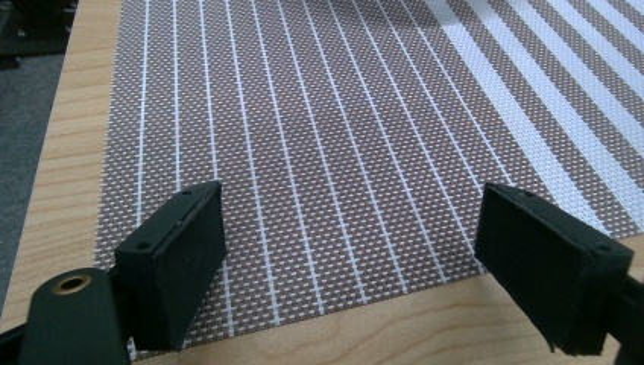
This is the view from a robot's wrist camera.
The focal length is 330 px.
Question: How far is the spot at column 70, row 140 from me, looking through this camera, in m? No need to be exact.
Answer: 0.12 m

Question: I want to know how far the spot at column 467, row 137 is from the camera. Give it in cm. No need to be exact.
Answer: 13 cm

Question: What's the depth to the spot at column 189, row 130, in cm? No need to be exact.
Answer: 13 cm

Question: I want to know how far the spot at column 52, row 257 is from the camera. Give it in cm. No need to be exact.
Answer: 10 cm

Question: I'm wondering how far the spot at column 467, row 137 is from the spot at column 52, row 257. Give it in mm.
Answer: 149 mm

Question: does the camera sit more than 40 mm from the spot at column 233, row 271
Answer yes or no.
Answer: Yes

